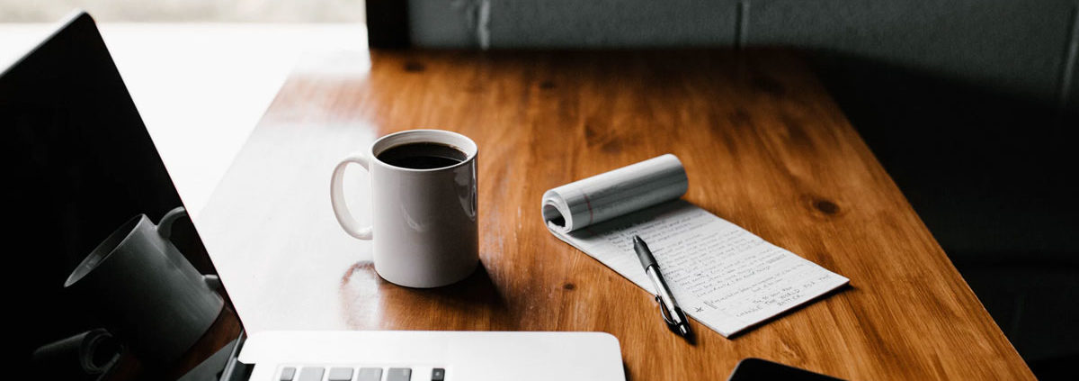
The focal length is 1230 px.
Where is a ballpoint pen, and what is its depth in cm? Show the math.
Location: (662, 290)
Edge pixels: (635, 236), (685, 337)
Span in pixels = √((685 - 635)² + (337 - 236)²) = 113 px
True span ≈ 7.6 cm
Distance from the camera = focal length × true span / span in pixels = 1230 × 7.6 / 113 = 82.7 cm
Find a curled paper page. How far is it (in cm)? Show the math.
Location: (614, 194)
Edge pixels: (543, 215), (684, 172)
Span in pixels = √((684 - 543)² + (215 - 172)²) = 147 px
True span ≈ 11.5 cm
Distance from the camera = focal length × true span / span in pixels = 1230 × 11.5 / 147 = 96.2 cm
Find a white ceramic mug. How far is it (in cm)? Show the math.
Location: (416, 213)
Edge pixels: (385, 135), (447, 284)
Span in pixels = √((447 - 385)² + (284 - 135)²) = 161 px
True span ≈ 10.8 cm
Distance from the camera = focal length × true span / span in pixels = 1230 × 10.8 / 161 = 82.5 cm
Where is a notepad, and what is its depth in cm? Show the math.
Location: (683, 245)
Edge pixels: (547, 191), (813, 299)
Span in pixels = √((813 - 547)² + (299 - 191)²) = 287 px
True span ≈ 21.2 cm
Distance from the camera = focal length × true span / span in pixels = 1230 × 21.2 / 287 = 90.9 cm
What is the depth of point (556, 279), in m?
0.869
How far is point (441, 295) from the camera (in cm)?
84.6
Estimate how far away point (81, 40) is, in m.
0.674
